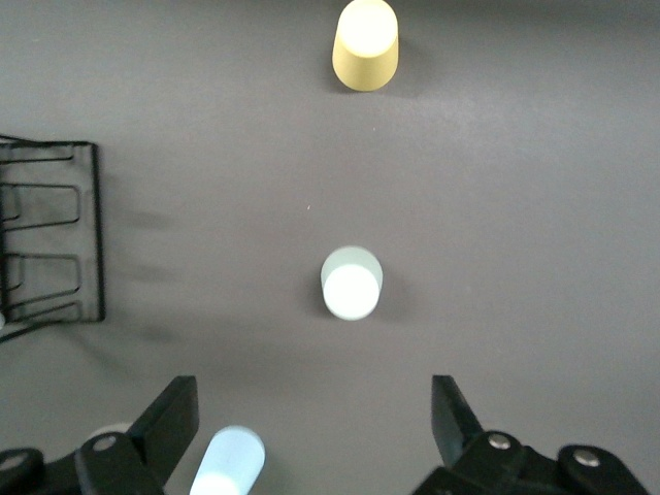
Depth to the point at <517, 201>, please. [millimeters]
Roughly 471mm from the viewpoint.
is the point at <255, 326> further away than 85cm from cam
nope
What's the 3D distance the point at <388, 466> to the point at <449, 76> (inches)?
Roughly 19.3in in a straight line.
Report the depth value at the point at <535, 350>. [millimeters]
490mm or so.
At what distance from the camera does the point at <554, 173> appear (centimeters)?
It's roughly 46.5cm from the lens.
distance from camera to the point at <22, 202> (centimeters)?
Around 49.7cm.
